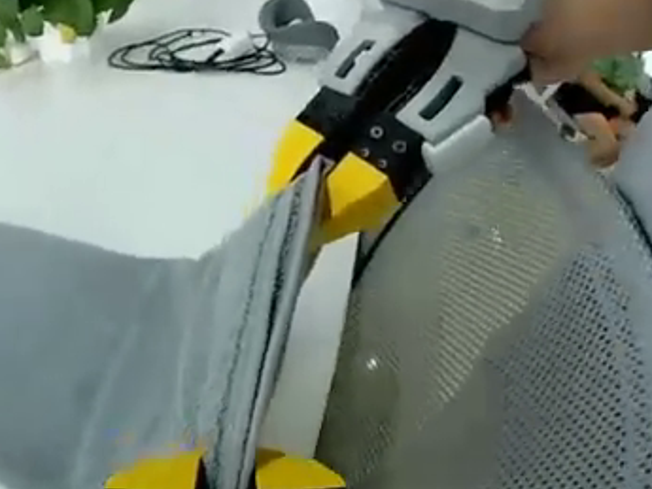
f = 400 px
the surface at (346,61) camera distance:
6.9 inches
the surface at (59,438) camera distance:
6.9 inches
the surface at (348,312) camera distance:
11.5 inches
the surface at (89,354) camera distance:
8.6 inches
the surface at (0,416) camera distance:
6.6 inches
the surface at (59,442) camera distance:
6.8 inches
